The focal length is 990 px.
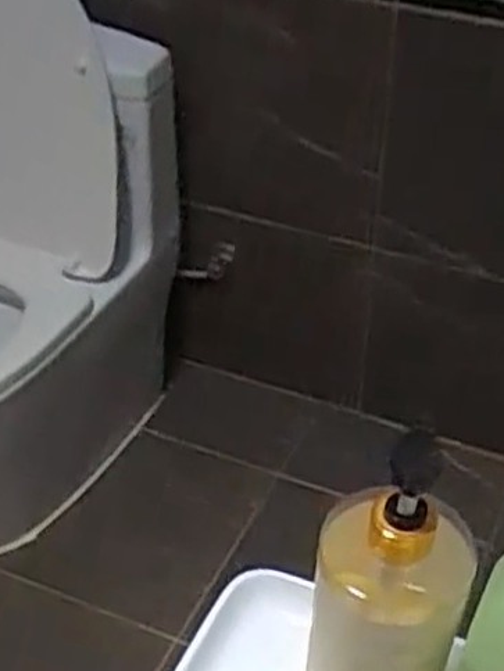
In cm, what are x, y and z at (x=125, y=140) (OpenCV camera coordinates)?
(-20.6, -31.4, 168.4)

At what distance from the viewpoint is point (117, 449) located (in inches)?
75.37

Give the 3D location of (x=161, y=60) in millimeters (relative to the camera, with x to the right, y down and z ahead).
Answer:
(-154, -466, 1786)

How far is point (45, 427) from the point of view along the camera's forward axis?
73.30 inches

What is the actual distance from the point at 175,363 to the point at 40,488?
44.1 centimetres

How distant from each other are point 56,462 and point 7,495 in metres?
0.112

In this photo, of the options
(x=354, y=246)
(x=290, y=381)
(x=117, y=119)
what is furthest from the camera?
(x=290, y=381)

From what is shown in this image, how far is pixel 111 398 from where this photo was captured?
1932mm

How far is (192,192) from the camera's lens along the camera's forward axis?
1.963 metres

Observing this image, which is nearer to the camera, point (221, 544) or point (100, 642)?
point (100, 642)

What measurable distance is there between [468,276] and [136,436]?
70.9 centimetres

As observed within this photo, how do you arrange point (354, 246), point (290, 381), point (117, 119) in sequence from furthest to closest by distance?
1. point (290, 381)
2. point (354, 246)
3. point (117, 119)

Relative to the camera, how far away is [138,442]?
6.501 ft

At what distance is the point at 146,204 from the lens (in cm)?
171.8

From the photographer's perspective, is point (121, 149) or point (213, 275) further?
point (213, 275)

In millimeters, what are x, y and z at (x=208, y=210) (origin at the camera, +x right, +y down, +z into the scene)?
(-82, -236, 1951)

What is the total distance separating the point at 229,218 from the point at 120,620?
0.778m

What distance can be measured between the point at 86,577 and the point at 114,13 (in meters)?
0.978

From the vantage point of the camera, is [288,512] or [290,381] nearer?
[288,512]

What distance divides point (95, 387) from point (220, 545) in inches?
15.29

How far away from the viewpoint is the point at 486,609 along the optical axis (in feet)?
1.486

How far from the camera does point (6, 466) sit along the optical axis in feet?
5.923

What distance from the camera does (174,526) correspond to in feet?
6.236
